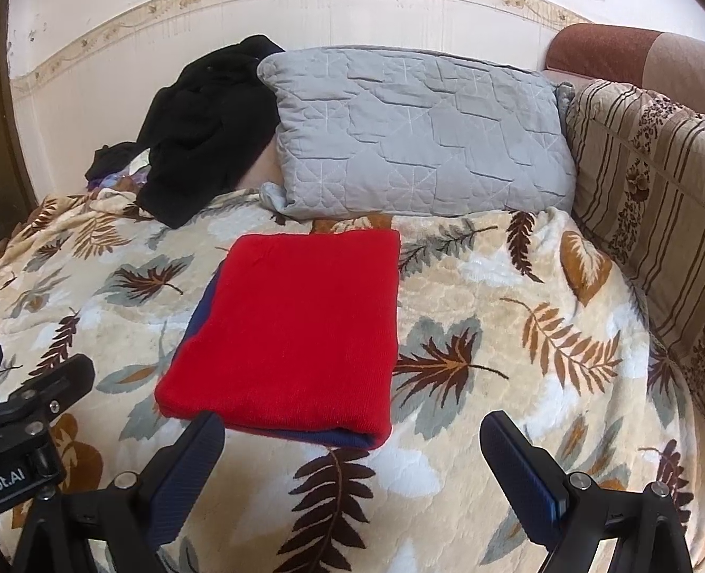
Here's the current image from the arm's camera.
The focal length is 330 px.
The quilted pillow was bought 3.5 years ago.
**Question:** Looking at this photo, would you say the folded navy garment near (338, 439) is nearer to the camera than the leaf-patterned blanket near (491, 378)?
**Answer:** Yes.

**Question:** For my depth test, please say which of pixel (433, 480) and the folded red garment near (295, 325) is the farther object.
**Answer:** folded red garment near (295, 325)

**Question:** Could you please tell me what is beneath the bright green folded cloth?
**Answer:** The folded cloth on top is red, with navy fabric beneath.

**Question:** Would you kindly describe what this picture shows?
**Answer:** A folded red cloth over navy fabric lies on a leaf-patterned blanket, with a grey quilted pillow and a heap of black fabric behind it and two dark gripper fingers in front.

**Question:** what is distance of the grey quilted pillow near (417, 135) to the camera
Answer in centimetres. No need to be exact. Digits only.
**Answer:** 48

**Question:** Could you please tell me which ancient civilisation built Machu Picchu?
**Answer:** Machu Picchu was built by the Inca in the fifteenth century.

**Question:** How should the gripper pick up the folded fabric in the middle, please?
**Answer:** Grip all the layers gently at one edge and lift slowly so the stack stays folded.

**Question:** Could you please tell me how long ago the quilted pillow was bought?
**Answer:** 3.5 years ago.

